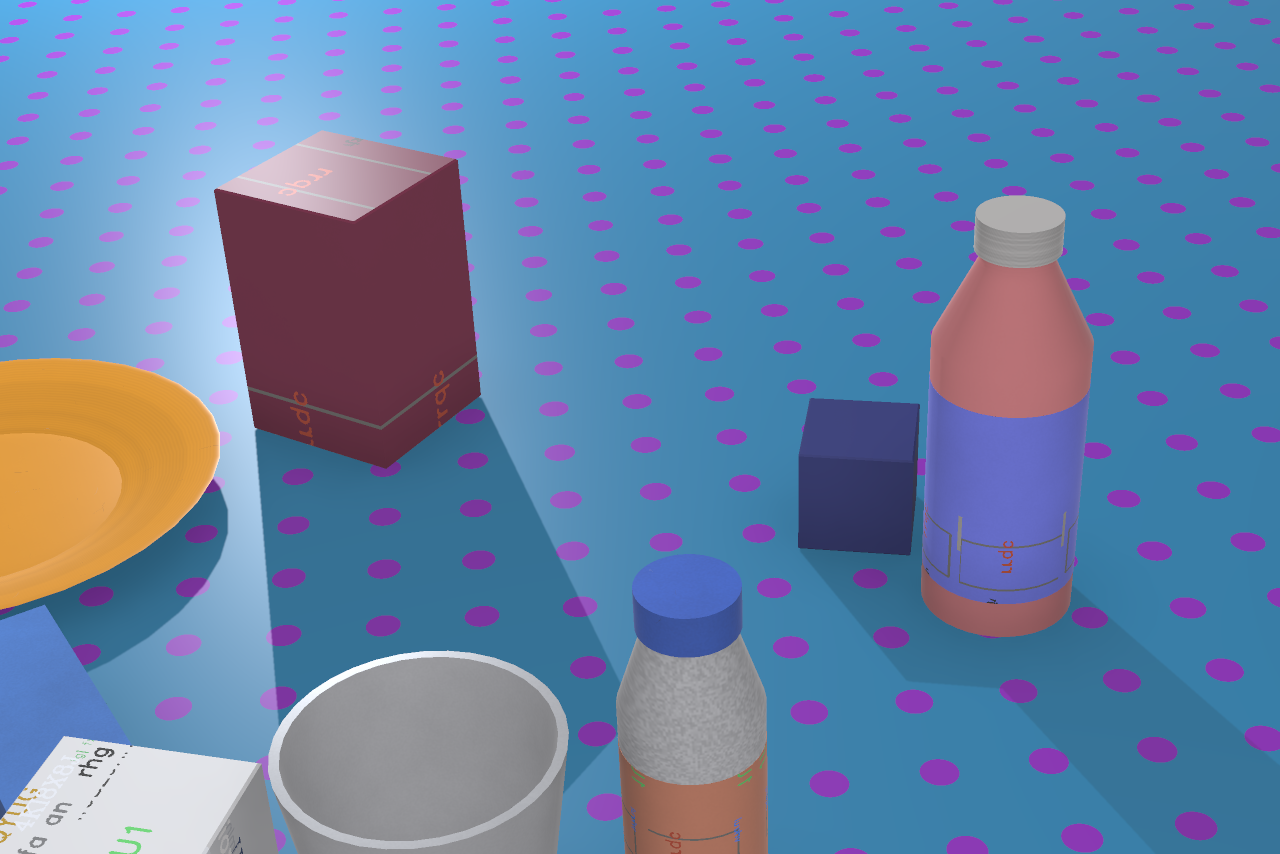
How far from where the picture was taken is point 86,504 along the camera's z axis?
805 mm

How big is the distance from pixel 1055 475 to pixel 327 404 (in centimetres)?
31.9

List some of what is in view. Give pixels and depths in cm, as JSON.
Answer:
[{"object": "cube", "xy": [858, 476], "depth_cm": 74.0}, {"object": "bottle", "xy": [691, 716], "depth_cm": 52.4}]

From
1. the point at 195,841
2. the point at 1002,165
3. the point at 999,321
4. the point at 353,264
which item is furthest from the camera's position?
the point at 1002,165

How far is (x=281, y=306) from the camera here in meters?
0.81

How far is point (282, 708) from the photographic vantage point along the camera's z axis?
691 mm

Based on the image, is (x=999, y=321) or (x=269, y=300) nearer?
(x=999, y=321)

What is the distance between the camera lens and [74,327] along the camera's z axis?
0.95 metres

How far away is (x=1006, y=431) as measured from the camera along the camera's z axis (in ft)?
2.17

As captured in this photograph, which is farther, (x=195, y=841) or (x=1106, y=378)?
(x=1106, y=378)

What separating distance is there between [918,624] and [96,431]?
0.38 metres

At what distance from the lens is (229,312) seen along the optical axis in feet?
3.14

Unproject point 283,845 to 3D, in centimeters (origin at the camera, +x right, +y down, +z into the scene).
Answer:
(-11.7, 13.7, 63.0)

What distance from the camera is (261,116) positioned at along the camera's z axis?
118.1 cm

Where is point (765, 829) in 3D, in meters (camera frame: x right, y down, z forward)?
(0.037, 0.117, 0.561)

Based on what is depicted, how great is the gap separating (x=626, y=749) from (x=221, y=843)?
0.12m

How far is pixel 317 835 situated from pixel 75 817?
79 mm

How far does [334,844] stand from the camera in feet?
1.66
